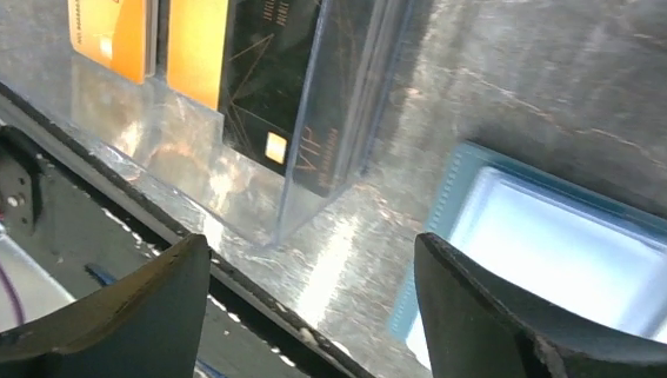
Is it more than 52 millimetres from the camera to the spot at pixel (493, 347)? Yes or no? yes
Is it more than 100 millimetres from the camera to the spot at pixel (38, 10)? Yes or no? yes
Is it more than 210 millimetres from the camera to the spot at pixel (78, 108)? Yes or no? yes
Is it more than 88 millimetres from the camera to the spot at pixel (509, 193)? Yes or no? yes
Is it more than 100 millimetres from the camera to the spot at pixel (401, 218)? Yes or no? yes
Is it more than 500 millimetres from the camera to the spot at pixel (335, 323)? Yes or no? no
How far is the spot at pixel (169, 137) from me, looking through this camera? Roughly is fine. The camera is 276 millimetres from the spot at pixel (169, 137).
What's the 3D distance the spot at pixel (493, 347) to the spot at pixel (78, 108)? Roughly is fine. Best guess: 304 millimetres.
